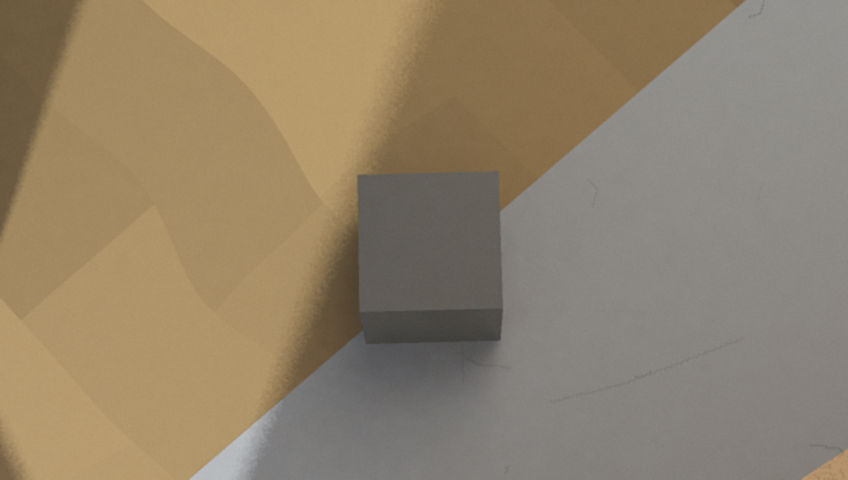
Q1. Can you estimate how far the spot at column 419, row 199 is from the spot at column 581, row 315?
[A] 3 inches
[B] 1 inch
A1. A

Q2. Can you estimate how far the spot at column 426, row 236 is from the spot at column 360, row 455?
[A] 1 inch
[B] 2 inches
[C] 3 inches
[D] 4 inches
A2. C

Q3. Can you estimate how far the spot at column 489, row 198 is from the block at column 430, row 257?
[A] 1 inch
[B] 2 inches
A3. A

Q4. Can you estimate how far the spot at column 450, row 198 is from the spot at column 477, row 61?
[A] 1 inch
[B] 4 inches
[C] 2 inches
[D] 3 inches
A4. D

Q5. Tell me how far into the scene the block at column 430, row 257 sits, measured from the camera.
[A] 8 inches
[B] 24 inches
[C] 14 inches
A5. B

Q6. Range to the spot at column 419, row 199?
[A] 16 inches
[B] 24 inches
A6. B

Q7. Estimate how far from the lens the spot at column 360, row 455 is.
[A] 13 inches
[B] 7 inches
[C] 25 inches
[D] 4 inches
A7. C

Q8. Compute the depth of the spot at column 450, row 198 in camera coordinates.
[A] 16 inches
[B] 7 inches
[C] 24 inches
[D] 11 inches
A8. C

